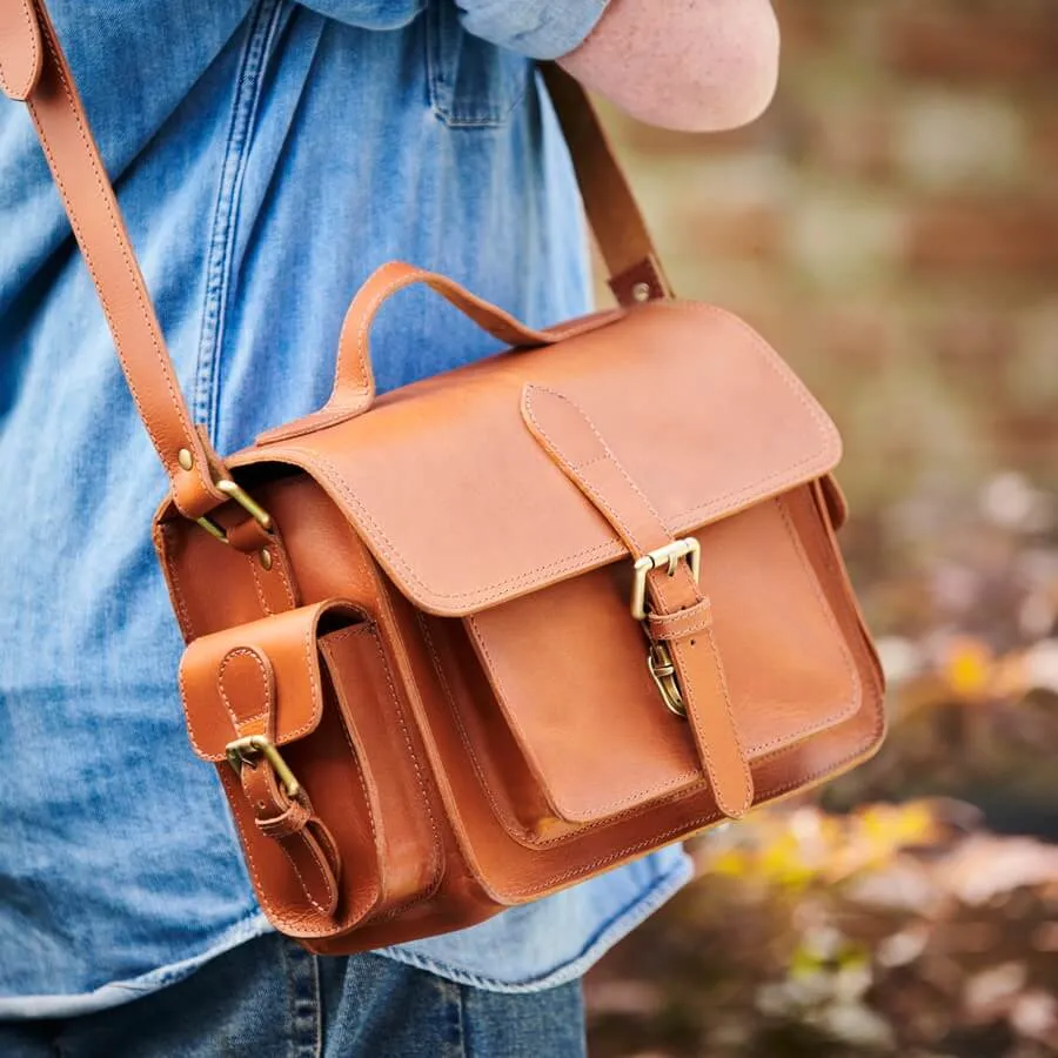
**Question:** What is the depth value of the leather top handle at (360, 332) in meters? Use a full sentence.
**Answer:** The camera sees the leather top handle at (360, 332) at a depth of 0.973 metres.

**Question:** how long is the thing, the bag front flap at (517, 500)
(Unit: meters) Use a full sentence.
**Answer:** End to end, the bag front flap at (517, 500) spans about 0.260 metres.

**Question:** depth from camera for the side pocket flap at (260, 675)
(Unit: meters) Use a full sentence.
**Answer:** The camera is separated from the side pocket flap at (260, 675) by 0.919 metres.

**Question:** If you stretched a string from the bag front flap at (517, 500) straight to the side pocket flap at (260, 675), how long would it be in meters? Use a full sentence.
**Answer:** The actual distance between the bag front flap at (517, 500) and the side pocket flap at (260, 675) is close to 0.145 metres.

